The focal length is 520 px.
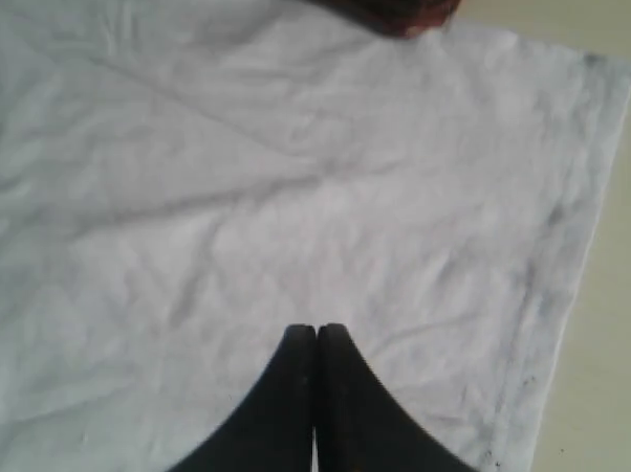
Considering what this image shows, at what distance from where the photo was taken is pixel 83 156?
0.923 ft

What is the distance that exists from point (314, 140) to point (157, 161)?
0.086 m

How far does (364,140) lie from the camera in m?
0.279

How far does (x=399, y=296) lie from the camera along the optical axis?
10.26 inches

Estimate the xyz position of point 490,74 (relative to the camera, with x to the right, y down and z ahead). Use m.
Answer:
(0.097, -0.090, 0.287)

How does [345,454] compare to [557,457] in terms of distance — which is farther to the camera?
[557,457]

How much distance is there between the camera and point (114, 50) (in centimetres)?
29.3

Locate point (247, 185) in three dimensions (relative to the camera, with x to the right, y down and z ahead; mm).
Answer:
(-36, -27, 276)

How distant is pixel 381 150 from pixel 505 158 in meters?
0.066

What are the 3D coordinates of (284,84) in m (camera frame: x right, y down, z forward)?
(-0.017, -0.085, 0.286)

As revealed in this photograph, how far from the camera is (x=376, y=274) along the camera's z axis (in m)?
0.264

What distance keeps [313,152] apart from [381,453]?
0.223 m

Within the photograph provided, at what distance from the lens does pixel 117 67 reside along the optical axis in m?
0.292

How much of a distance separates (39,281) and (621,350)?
11.36 inches

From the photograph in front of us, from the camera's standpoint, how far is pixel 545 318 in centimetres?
25.6

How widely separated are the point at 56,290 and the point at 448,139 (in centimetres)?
21.8

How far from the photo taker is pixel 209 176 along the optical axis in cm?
27.8

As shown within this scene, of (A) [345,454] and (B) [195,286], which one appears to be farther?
(B) [195,286]

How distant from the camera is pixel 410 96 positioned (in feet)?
0.925

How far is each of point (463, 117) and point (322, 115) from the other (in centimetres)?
7.7
